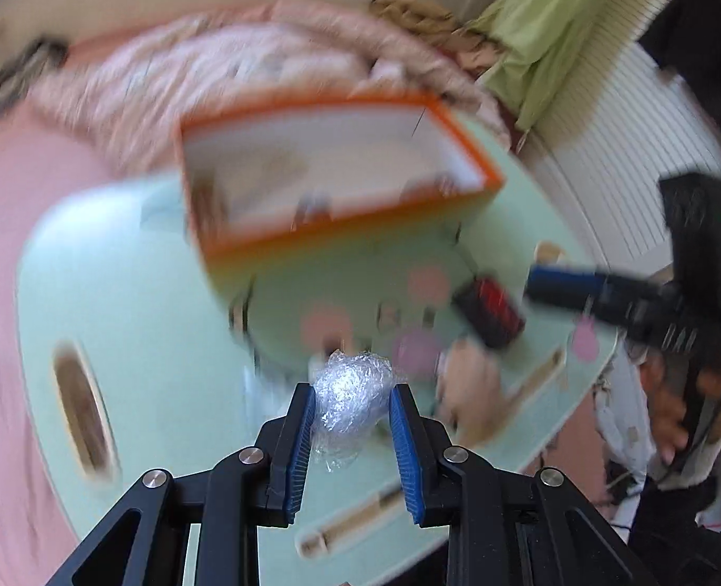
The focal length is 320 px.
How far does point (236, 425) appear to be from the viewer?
0.591ft

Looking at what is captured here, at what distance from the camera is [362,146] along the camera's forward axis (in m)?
0.300

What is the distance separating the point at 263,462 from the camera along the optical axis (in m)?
0.072

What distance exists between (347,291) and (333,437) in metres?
0.139

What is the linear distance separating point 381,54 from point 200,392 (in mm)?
519

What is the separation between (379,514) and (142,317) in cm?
21.4

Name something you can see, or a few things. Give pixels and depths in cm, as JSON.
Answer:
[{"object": "green table", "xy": [139, 298], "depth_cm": 19.4}, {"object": "orange box", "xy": [337, 229], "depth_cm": 19.8}]

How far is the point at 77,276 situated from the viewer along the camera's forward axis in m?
0.184

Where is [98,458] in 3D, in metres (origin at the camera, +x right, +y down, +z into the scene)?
(-0.176, 0.108, 0.141)

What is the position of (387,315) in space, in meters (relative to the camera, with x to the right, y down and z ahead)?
(0.020, 0.016, 0.240)

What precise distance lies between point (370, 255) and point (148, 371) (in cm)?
18.7

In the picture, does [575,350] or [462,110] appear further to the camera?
[462,110]

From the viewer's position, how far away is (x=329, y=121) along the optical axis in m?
0.258

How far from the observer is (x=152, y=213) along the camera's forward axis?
0.732ft

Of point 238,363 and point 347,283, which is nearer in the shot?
point 238,363

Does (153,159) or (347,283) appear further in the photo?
(153,159)

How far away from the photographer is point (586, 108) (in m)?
0.578

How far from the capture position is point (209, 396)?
0.183 metres
